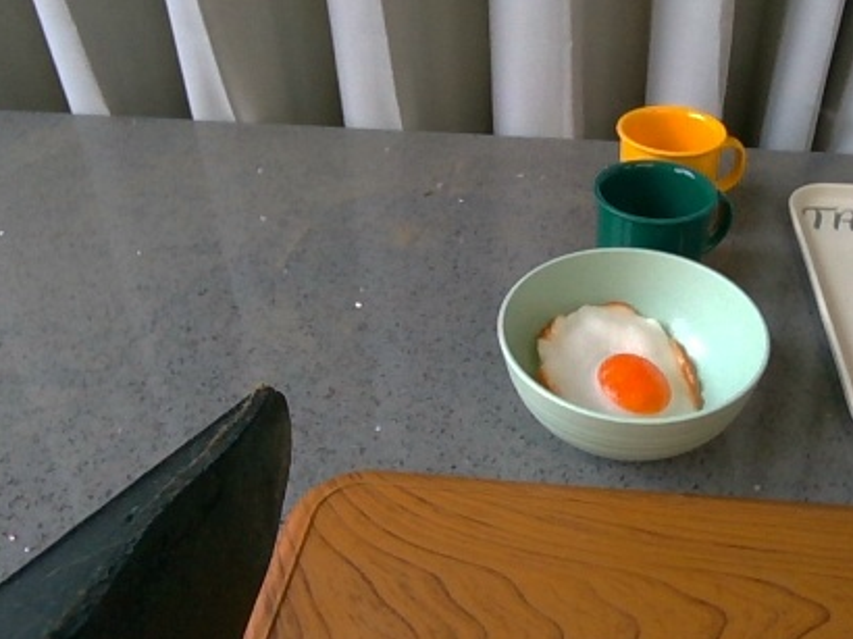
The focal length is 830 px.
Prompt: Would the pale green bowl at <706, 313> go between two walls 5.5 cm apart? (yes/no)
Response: no

